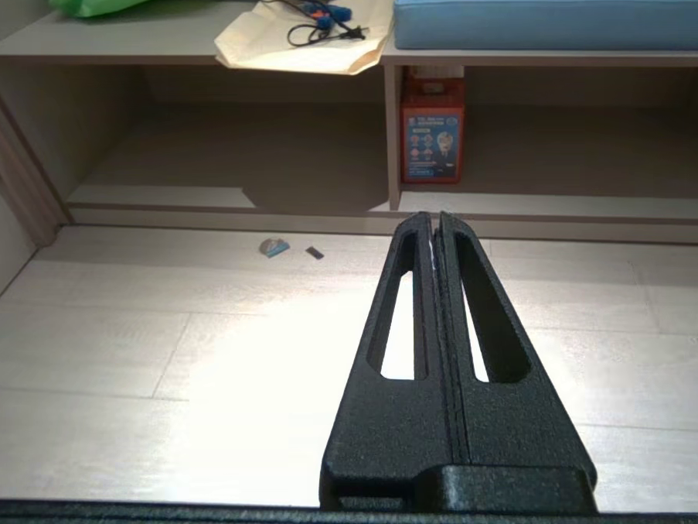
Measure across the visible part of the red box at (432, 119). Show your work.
Actual size ~ 22.8 cm
Edges: (432, 79), (432, 182)
Size in pixels = 182 - 79 = 103 px
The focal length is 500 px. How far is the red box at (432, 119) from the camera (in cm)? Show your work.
Distance from the camera = focal length * actual size / size in pixels = 500 * 22.8 / 103 = 110.7 cm
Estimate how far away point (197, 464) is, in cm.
77.8
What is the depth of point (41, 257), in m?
1.124
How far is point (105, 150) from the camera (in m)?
1.302
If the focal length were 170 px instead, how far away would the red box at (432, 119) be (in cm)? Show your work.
Distance from the camera = focal length * actual size / size in pixels = 170 * 22.8 / 103 = 37.6 cm
